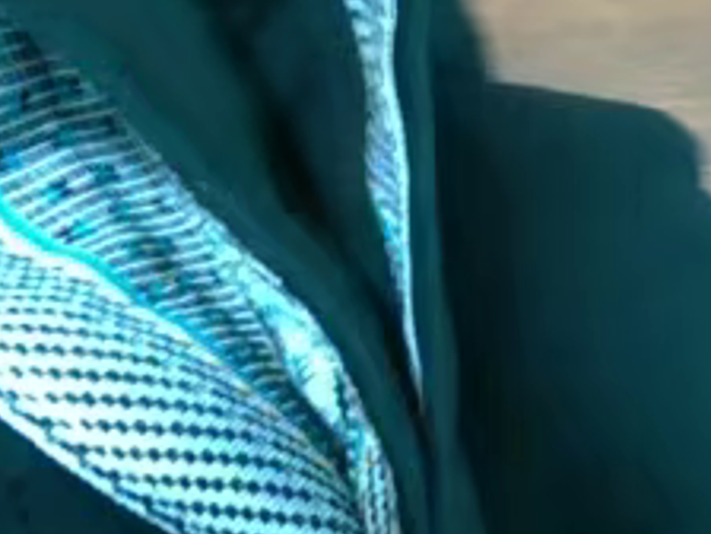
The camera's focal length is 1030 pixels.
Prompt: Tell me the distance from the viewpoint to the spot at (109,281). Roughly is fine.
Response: about 19 cm

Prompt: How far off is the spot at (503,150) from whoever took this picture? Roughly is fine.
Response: about 30 cm

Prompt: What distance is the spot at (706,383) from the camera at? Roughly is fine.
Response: about 29 cm

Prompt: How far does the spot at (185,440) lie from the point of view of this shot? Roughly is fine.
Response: about 18 cm

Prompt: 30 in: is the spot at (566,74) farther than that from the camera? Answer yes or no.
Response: no

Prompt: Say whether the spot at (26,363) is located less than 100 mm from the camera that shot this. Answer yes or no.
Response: no

